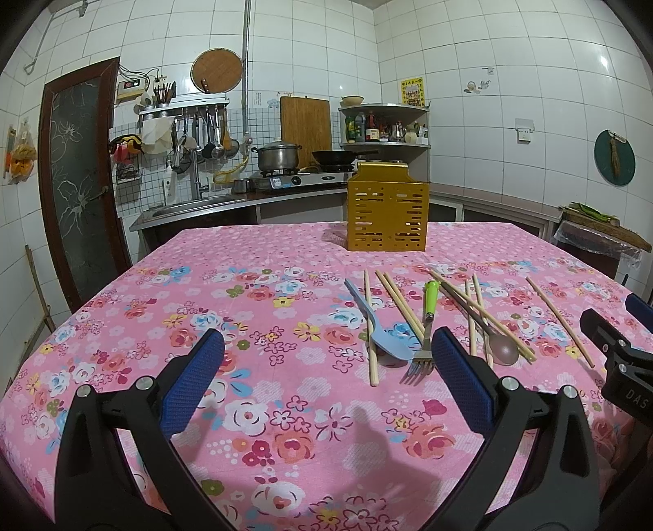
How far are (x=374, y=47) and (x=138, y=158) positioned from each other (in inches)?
91.23

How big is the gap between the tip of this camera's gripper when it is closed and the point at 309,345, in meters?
0.111

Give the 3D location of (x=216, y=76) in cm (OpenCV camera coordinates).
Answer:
(-72.7, -122.2, 122.6)

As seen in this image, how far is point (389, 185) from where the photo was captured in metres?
0.423

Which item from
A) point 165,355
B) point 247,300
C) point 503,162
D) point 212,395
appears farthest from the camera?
point 503,162

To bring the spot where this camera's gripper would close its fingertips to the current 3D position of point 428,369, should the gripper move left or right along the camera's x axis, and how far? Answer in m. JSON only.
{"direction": "right", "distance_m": 0.089}

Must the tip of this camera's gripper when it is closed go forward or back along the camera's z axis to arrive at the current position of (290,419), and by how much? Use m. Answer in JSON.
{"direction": "forward", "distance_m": 0.024}

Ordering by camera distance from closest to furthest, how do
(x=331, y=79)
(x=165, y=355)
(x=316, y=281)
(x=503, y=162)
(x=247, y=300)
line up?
(x=165, y=355) → (x=247, y=300) → (x=316, y=281) → (x=503, y=162) → (x=331, y=79)

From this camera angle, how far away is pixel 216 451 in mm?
122

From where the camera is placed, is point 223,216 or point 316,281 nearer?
point 316,281

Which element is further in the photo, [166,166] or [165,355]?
[166,166]

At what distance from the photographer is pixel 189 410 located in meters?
0.069

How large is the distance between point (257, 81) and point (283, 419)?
6.314 feet

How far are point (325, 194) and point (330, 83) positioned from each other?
3.729 feet

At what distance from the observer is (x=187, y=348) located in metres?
0.217

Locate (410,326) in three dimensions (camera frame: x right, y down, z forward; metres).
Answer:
(0.091, 0.071, 0.254)

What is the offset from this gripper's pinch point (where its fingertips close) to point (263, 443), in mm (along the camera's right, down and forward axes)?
(-42, 89, 3)

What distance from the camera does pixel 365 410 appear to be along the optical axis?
16.0cm

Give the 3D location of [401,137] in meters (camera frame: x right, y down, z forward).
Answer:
(0.593, -0.971, 1.766)

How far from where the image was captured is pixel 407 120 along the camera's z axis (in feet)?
6.003

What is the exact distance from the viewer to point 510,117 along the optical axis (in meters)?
1.166

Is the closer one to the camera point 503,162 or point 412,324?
point 412,324

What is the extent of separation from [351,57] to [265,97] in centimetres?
97.8

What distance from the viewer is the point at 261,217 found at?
1.224m

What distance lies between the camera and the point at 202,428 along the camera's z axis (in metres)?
0.137

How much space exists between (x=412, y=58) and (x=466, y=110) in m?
0.738

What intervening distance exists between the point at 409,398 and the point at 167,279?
1.264ft
